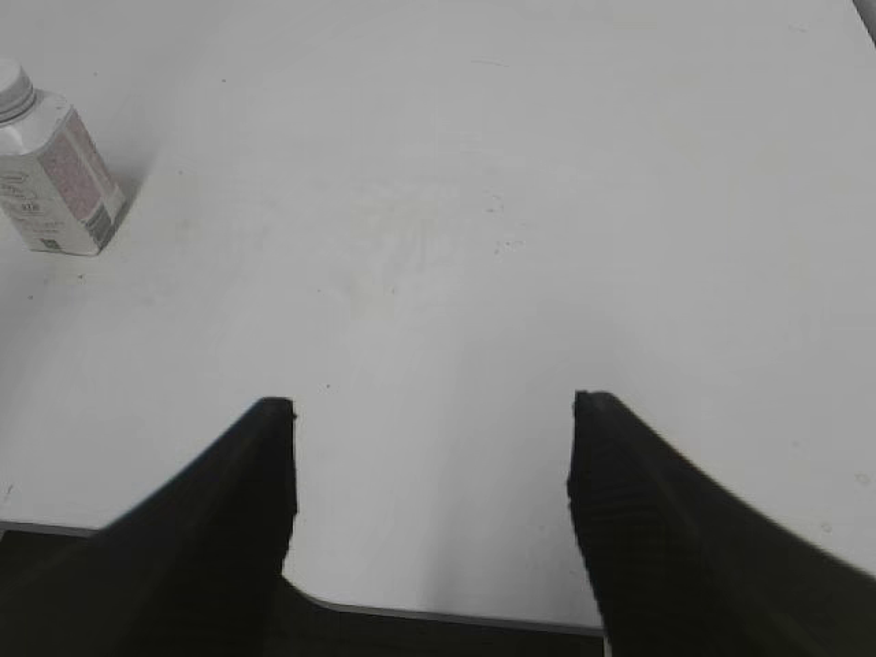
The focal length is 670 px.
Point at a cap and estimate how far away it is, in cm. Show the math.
Position in the image: (13, 91)
Edge pixels: (18, 62), (18, 117)
Size in the image = 117 - 62 = 55 px
Real size ≈ 3.1 cm
Distance from the camera = focal length × real size / size in the image = 670 × 3.1 / 55 = 37.8 cm
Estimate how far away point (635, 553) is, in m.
0.090
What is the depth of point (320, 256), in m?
0.437
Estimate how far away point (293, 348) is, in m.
0.393
